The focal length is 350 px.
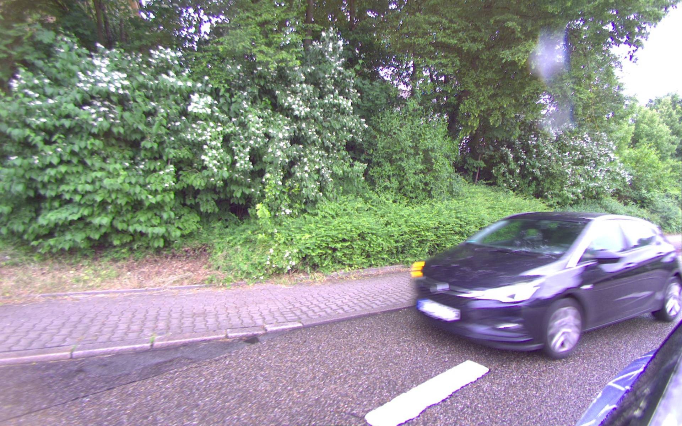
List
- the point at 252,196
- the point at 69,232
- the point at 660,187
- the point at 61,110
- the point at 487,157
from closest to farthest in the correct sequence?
the point at 61,110 → the point at 69,232 → the point at 252,196 → the point at 487,157 → the point at 660,187

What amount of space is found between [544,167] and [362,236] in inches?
343

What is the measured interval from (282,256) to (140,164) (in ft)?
9.07

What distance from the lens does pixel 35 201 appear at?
5866 mm

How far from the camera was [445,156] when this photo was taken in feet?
31.5

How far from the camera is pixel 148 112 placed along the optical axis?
21.0 ft

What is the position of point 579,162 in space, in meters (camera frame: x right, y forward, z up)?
(9.92, 14.39, 1.83)

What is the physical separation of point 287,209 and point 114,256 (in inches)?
122

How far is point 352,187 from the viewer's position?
8595 millimetres

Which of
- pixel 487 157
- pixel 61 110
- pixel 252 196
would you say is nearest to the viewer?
pixel 61 110

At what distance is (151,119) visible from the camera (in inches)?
228

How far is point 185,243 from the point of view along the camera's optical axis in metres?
6.57

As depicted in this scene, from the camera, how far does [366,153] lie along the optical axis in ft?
31.6

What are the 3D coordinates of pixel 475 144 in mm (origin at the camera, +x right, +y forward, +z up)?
(6122, 15484, 2730)

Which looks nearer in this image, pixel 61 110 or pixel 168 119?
pixel 61 110

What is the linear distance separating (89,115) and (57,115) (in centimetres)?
49

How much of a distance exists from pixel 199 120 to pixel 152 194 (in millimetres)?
1444

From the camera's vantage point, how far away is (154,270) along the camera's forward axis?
5947 millimetres

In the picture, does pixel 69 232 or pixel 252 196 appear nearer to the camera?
pixel 69 232

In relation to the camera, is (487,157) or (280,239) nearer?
(280,239)

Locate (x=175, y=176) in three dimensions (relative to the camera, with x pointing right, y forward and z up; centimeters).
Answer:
(-296, 650, 57)

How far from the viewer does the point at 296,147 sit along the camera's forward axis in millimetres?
6908

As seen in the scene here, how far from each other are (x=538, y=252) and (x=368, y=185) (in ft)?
16.0
